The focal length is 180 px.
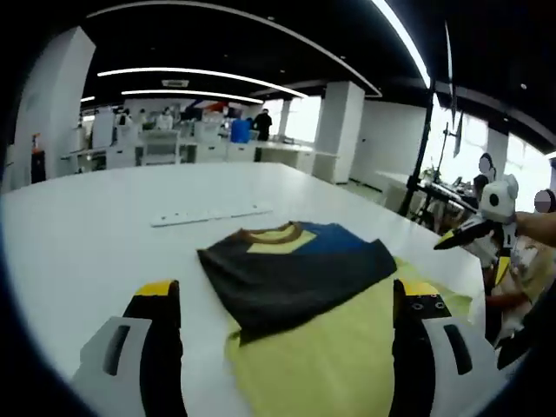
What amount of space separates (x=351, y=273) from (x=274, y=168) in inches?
30.24

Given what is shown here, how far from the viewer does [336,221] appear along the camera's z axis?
46.9 cm

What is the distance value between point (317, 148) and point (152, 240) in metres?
4.671

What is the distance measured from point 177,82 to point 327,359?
6980mm

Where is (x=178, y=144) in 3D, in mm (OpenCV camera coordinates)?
(-1218, -676, 1759)

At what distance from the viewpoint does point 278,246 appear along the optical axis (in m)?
0.317

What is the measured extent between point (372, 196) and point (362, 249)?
400.7 centimetres

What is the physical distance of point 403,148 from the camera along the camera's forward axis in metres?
3.844

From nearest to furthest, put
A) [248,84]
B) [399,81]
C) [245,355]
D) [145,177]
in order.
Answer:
[245,355], [145,177], [399,81], [248,84]

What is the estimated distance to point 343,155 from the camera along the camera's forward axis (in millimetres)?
4271

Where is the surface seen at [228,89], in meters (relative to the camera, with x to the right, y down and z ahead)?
(-2.106, -4.165, 5.547)

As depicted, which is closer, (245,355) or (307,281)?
(245,355)

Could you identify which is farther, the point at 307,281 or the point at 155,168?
the point at 155,168

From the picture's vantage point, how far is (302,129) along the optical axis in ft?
17.780

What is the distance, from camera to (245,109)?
6.098 m

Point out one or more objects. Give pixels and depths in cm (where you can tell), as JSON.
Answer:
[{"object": "yellow template", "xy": [339, 356], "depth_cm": 13.8}, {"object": "folded garment", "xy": [295, 274], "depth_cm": 25.3}, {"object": "white table", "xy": [104, 218]}]

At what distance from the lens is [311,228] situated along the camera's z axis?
39.9 centimetres

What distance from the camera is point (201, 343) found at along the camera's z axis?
13.2cm
